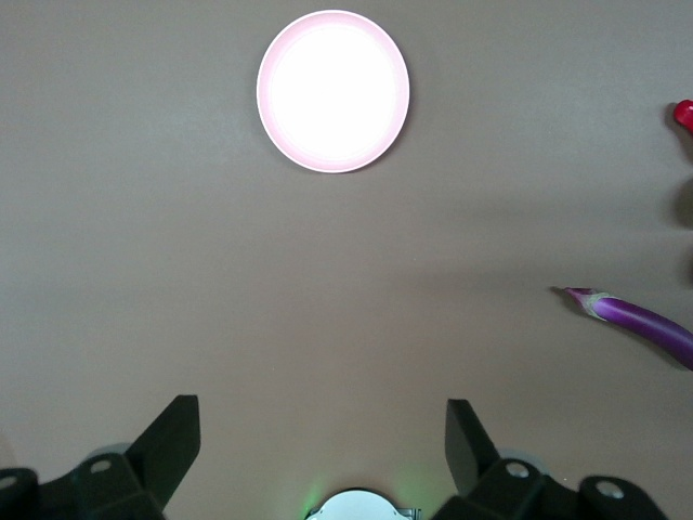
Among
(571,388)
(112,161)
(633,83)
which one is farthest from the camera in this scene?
(571,388)

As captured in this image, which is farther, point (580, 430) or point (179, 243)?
point (580, 430)

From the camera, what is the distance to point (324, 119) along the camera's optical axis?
563 millimetres

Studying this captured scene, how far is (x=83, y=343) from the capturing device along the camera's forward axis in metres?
0.67

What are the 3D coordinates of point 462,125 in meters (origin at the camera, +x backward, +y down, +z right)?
(-0.564, -0.188, 0.152)

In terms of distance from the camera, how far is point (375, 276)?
0.62 metres

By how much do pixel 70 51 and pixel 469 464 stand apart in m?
0.70

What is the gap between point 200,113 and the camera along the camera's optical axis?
0.58 metres

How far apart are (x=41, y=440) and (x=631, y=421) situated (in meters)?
0.98

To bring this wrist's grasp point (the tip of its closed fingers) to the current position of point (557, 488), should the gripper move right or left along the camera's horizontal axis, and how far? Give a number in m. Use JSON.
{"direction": "right", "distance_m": 0.063}

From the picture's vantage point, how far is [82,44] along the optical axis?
1.848 ft

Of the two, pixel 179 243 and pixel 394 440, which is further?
pixel 394 440

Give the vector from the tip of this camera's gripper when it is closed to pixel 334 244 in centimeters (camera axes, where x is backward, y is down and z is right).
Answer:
(-44.7, -9.2, -1.3)

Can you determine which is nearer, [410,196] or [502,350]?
[410,196]

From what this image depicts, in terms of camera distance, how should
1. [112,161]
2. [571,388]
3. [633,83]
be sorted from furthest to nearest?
[571,388] > [112,161] > [633,83]

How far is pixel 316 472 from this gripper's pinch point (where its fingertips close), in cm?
61.8

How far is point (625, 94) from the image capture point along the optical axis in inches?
21.47

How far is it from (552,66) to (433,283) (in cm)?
32.7

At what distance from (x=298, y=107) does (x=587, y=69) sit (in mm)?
381

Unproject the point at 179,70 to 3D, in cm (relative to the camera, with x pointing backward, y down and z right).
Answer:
(-56.5, -26.3, -23.2)

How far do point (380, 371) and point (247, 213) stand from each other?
31.4 cm

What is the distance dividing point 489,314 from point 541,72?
33.9 cm

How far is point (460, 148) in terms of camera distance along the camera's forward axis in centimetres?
57.1

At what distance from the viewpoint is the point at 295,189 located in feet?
1.95

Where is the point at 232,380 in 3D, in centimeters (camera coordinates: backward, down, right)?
(-67.4, 18.7, -18.9)

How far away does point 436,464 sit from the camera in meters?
0.69

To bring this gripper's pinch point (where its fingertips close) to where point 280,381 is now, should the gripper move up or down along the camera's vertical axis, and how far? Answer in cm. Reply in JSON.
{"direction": "down", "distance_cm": 12.5}
